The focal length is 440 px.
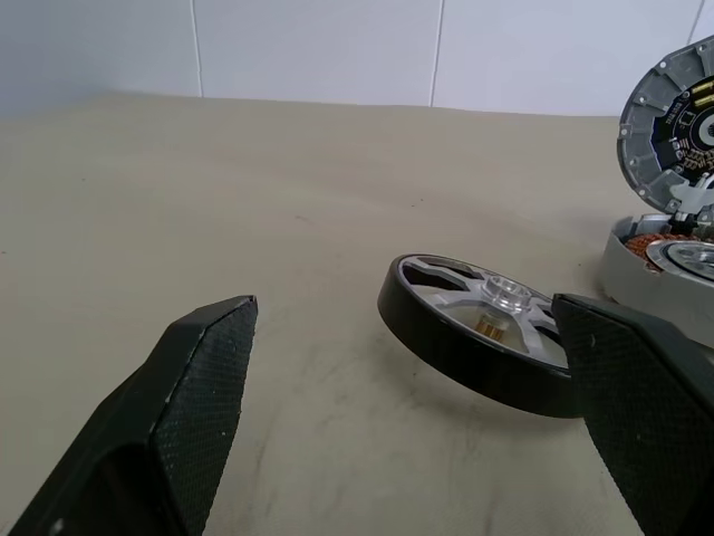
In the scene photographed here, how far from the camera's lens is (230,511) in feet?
0.335

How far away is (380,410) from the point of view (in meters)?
0.134

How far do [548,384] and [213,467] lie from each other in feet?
0.277

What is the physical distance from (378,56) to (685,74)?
480 millimetres

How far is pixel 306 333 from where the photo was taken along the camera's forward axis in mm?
163

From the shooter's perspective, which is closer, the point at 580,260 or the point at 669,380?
the point at 669,380

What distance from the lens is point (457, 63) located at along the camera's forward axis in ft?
2.051

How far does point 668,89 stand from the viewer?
0.692 ft

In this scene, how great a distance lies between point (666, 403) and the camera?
0.208ft

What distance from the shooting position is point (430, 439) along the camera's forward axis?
0.411 ft

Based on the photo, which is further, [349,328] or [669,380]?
[349,328]

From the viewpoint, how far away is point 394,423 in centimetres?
12.9

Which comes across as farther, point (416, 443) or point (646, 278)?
point (646, 278)

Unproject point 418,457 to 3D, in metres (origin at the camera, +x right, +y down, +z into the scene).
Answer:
(0.016, 0.051, 0.120)

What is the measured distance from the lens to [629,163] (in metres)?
0.223

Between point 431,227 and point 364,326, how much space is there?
0.104 meters

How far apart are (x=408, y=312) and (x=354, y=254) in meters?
0.096

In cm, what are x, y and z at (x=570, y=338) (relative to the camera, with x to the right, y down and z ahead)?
(4.5, 1.4, 9.2)

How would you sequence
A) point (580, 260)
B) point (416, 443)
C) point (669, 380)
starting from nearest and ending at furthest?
point (669, 380), point (416, 443), point (580, 260)

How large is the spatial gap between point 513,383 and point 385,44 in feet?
1.988

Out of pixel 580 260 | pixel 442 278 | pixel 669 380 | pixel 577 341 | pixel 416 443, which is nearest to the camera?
pixel 669 380

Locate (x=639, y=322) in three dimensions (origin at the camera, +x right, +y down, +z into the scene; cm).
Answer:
(4.8, 0.9, 7.4)
